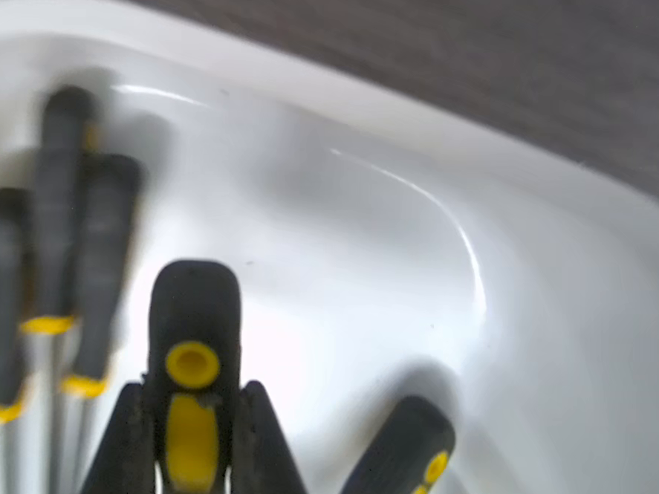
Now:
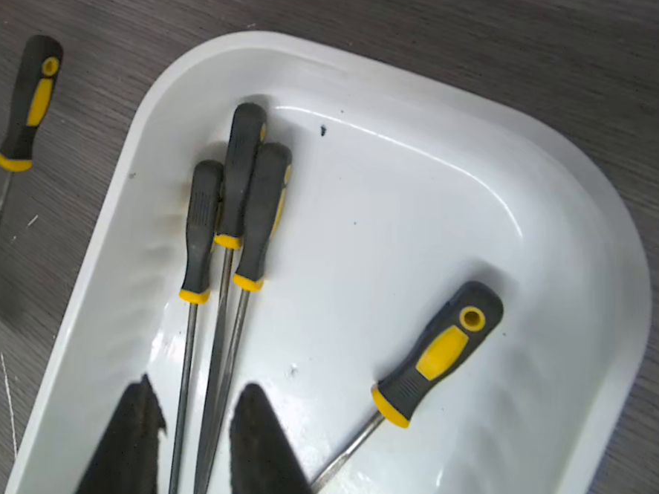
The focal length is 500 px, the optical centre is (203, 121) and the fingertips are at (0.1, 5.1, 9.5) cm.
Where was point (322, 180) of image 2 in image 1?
[200, 201]
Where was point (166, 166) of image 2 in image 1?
out of view
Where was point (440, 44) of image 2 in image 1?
out of view
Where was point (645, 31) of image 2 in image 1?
out of view
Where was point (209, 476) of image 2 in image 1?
out of view
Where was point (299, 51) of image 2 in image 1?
[137, 40]
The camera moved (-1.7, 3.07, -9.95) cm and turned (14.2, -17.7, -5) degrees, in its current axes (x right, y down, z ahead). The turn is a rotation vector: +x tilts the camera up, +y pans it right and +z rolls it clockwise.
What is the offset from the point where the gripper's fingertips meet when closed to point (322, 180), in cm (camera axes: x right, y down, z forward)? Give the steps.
Match in image 1: (200, 201)
Lens distortion: small
Corrected for the turn = (200, 201) rotated by (-14.2, 17.7, 5) degrees = (352, 351)
Parallax in y = 351 - 180 = 171 px
Pixels from centre = 351 - 121 = 230 px
Depth = (focal length · move down - pixels from centre · move ahead) / parallax = (500 · 3.07 - 230 · (-9.95)) / 171 = (1535 - (-2288.5)) / 171 = 3823.5 / 171 = 22.4 cm
Right of the camera ≈ 5.4 cm
Down from the camera ≈ 2.5 cm
From the fingertips = (right, down, depth) - fingertips = (5.4, 2.5, 22.4) - (0.1, 5.1, 9.5) = (5.3, -2.6, 12.9) cm
If I closed now, would that point be between the fingertips? no
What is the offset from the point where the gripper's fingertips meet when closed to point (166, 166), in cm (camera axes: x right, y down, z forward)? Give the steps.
Match in image 1: out of view, so can't triangulate
Depth ≈ 22.0 cm
Right of the camera = (x - centre x) · depth / focal length = (166 - 203) · 22.0 / 500 = -1.6 cm
Down from the camera = (y - centre y) · depth / focal length = (166 - 121) · 22.0 / 500 = 2.0 cm
From the fingertips = (right, down, depth) - fingertips = (-1.6, 2.0, 22.0) - (0.1, 5.1, 9.5) = (-1.7, -3.1, 12.5) cm
If I closed now, would that point be between the fingertips? no
